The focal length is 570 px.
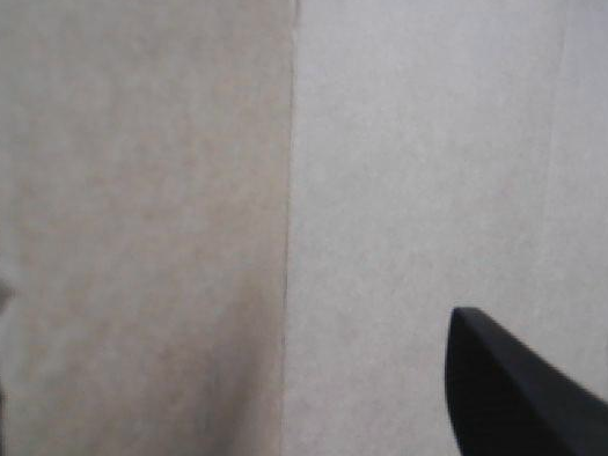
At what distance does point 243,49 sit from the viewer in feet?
0.384

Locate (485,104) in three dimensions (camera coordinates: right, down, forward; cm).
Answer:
(6.3, -4.3, 19.8)

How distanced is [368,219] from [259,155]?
4.7 centimetres

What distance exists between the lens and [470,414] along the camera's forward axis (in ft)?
0.353

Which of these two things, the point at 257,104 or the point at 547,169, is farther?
the point at 547,169

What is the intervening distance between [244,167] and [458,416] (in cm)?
6.7

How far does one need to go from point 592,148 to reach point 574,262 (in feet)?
0.191

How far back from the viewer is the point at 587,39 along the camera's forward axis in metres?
0.249

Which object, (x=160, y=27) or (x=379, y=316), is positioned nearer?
(x=160, y=27)

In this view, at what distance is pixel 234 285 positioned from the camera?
12.9 centimetres

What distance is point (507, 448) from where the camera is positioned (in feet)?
0.301

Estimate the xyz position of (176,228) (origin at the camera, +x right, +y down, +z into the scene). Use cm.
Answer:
(-2.5, 0.0, 11.4)

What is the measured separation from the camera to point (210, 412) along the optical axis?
0.428 feet

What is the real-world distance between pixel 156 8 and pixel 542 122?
182 millimetres

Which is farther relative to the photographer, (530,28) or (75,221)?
(530,28)

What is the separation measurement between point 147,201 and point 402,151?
0.280 ft

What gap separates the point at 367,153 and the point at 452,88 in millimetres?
45

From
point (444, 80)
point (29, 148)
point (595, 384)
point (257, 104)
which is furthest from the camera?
point (595, 384)

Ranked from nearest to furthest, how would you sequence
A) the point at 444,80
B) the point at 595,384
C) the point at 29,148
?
1. the point at 29,148
2. the point at 444,80
3. the point at 595,384

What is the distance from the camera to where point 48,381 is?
0.099 metres

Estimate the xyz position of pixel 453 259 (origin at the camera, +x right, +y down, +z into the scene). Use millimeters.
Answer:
(53, 11, 205)

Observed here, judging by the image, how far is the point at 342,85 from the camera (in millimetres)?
142

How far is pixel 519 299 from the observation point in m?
0.256
